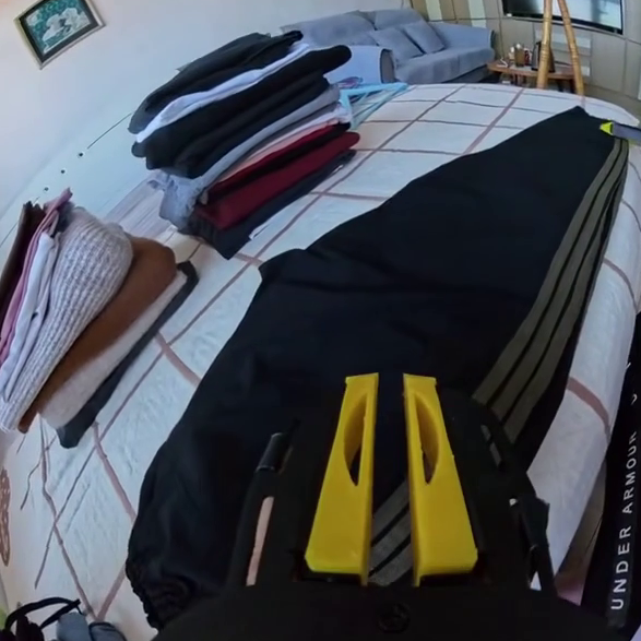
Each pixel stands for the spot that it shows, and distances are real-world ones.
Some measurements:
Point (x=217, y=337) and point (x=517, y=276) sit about 449 mm from each other.
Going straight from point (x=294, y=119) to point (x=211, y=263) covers 345 mm.
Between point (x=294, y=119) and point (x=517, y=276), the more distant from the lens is point (x=294, y=119).
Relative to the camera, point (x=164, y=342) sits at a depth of 560 mm.
